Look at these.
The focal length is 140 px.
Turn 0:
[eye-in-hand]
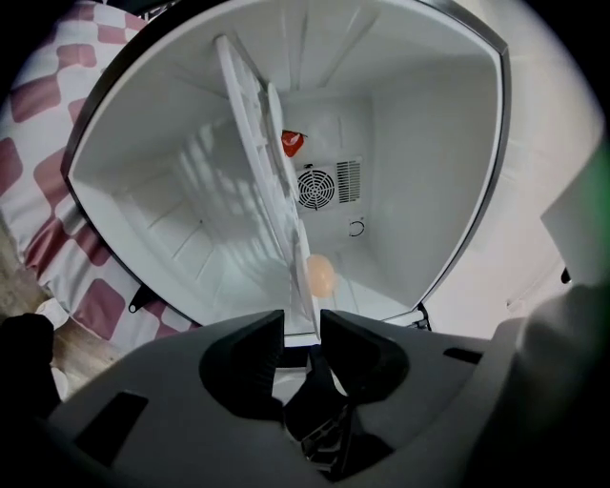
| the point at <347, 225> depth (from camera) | 0.342 meters. |
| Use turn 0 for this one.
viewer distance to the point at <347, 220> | 0.333 meters. |
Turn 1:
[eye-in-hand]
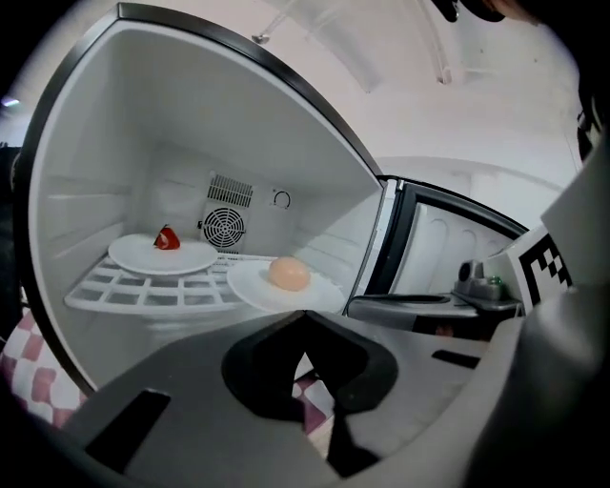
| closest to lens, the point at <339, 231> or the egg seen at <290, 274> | The egg seen at <290, 274>. |
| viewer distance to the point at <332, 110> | 0.111 meters. |
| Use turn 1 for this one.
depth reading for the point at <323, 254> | 0.303 meters. |
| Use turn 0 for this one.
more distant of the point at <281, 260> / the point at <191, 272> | The point at <281, 260>. |
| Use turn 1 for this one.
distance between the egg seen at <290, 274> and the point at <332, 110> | 0.183 meters. |
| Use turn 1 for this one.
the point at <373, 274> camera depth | 0.228 meters. |
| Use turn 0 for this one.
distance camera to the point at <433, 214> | 0.145 meters. |
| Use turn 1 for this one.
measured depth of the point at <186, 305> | 0.096 meters. |
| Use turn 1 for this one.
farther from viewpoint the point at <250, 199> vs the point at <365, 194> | The point at <250, 199>. |
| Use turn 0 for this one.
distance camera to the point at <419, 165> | 0.142 meters. |
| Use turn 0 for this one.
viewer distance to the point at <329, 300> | 0.279 meters. |
